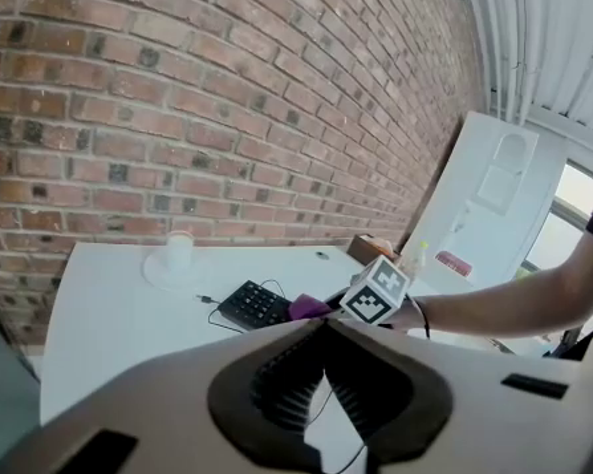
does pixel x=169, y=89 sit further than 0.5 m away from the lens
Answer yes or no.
no
